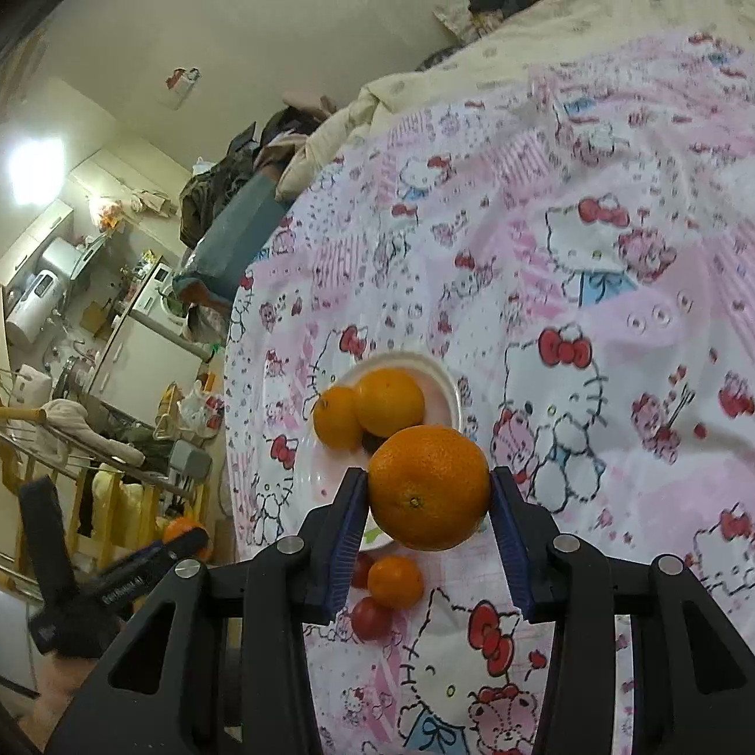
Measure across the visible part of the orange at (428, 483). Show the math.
True size ~ 4.2 cm
Opposite edges: (428, 425), (428, 550)
Size in pixels = 550 - 425 = 125 px
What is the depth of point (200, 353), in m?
2.381
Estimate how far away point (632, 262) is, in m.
0.250
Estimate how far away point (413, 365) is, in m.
0.339
